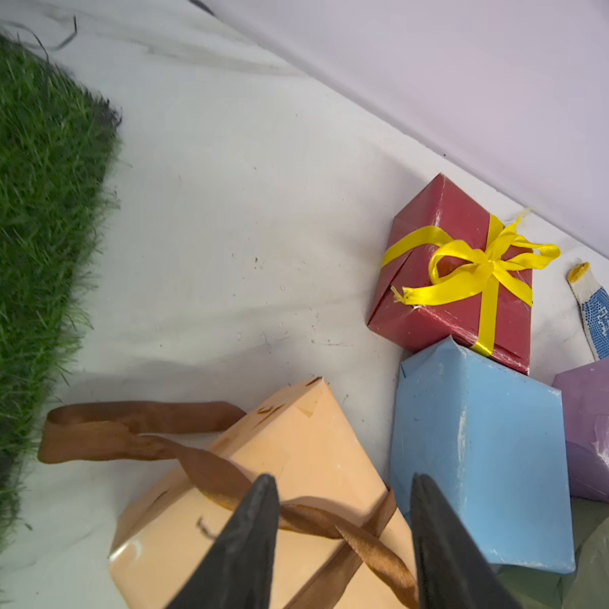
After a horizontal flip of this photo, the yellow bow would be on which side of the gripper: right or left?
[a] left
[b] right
a
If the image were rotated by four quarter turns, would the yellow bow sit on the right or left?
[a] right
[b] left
a
